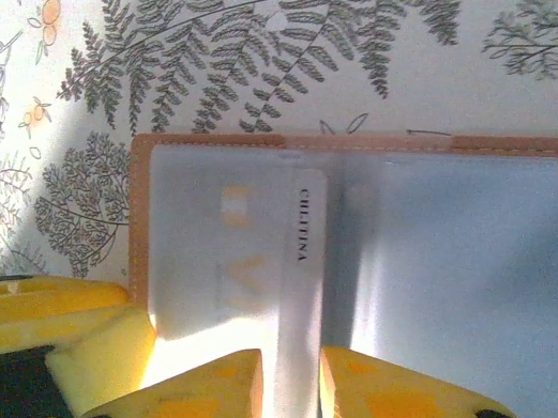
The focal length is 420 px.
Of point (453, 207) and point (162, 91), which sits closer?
point (453, 207)

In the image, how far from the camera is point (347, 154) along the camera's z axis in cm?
10.8

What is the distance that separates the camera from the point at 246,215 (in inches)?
4.49

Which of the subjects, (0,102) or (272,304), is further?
(0,102)

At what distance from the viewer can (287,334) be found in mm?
109

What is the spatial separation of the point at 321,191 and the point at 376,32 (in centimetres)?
4.4

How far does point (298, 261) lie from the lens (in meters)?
0.106

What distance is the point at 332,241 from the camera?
4.20 inches

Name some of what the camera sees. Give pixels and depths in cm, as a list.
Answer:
- pale credit card (298, 277): 10.6 cm

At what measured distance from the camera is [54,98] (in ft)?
0.588

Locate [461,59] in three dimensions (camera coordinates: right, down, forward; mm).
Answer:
(43, -35, 96)

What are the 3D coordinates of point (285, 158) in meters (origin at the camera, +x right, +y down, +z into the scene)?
(0.002, -0.013, 0.108)

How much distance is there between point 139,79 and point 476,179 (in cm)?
11.9

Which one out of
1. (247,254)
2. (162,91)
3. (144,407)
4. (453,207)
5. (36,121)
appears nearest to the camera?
(144,407)

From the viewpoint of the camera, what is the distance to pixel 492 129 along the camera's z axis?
0.093 metres

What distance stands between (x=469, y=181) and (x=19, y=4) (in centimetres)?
20.9

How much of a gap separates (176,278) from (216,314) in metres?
0.018

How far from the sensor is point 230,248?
117 millimetres
